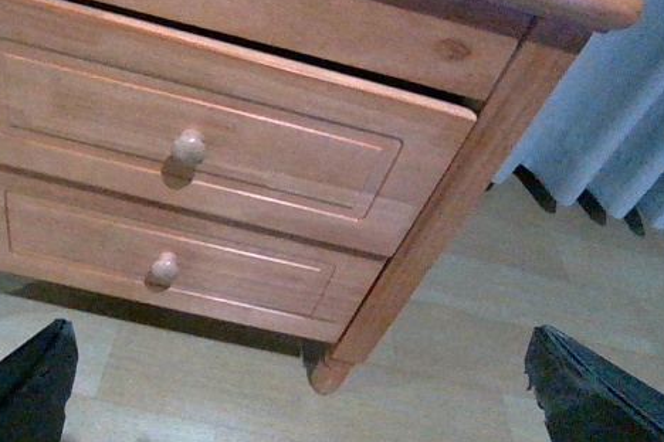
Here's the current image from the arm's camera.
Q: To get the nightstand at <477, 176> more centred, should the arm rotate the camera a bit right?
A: yes
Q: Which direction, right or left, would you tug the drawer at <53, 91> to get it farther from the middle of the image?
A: left
